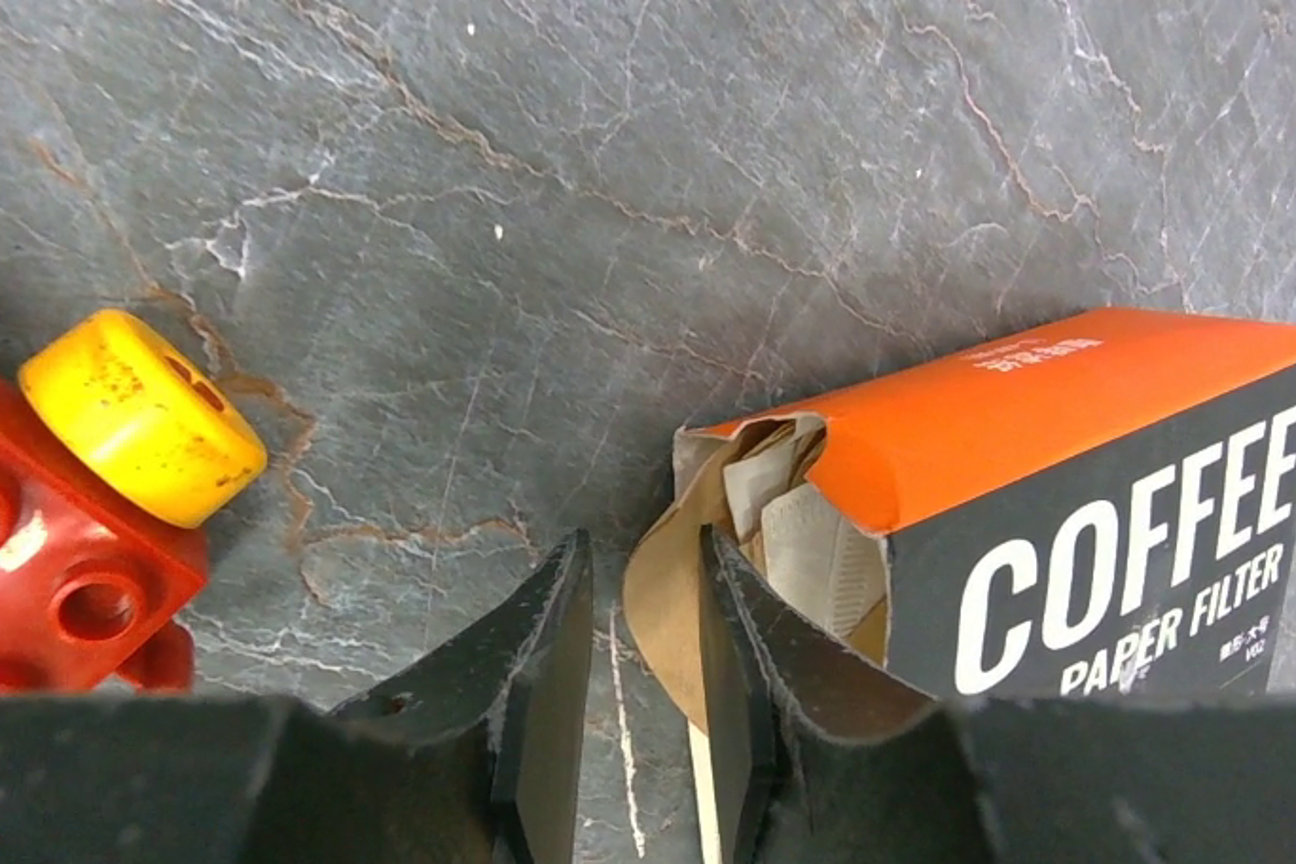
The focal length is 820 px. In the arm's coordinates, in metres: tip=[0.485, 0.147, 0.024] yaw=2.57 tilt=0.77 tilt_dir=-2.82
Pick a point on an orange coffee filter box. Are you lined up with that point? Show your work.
Orange coffee filter box: pixel (1010, 510)
Where the gripper would land if it went straight down: (642, 547)
Offset right in the picture ≈ 0.037 m
Offset up in the picture ≈ 0.016 m
Picture right, in the arm's axes = (cos(yaw), sin(yaw)) = (cos(2.57), sin(2.57)) = (-0.841, 0.541)
Picture up, in the arm's axes = (-sin(yaw), cos(yaw)) = (-0.541, -0.841)
Move = offset right * picture right + offset up * picture up = 0.037 * (-0.841, 0.541) + 0.016 * (-0.541, -0.841) = (-0.040, 0.007) m
Target = tip + move = (0.485, 0.147) + (-0.040, 0.007) = (0.445, 0.154) m
Distance to move = sqrt((-0.040)^2 + 0.007^2) = 0.041 m
Lined up (within 0.02 m)? 0.041 >= 0.02, so no
